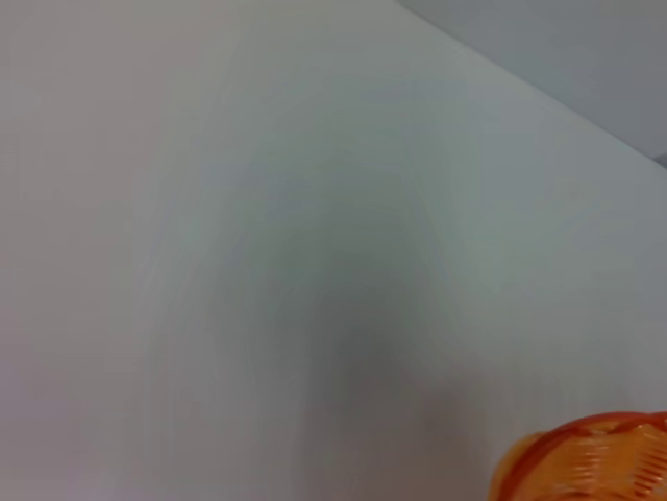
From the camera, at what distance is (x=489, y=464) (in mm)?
286

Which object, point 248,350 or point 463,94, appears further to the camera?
point 463,94

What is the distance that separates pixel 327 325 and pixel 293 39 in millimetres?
131

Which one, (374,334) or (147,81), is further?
(374,334)

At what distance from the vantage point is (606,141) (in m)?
0.44

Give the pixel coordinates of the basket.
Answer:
[594, 463]

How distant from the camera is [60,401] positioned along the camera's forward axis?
188 mm

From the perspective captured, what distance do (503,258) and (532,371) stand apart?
5.9cm

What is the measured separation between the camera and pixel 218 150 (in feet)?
0.81

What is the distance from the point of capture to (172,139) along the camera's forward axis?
0.776 feet

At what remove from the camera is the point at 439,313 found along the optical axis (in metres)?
0.29

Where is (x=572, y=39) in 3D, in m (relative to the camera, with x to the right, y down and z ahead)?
(0.140, -0.122, 0.364)

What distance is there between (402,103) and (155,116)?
136 millimetres

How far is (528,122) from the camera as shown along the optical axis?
38.7 centimetres

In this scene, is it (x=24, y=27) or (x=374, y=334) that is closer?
(x=24, y=27)

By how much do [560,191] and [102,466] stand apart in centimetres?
30.3

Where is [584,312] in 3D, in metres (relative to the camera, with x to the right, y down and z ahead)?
(0.147, 0.033, 0.365)

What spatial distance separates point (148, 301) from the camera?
8.38 inches
